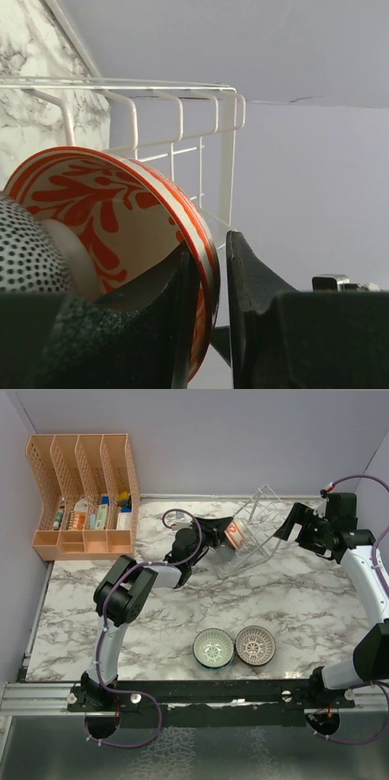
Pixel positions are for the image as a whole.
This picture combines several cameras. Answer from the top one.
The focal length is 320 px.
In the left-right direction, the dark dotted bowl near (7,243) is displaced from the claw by 5.5 cm left.
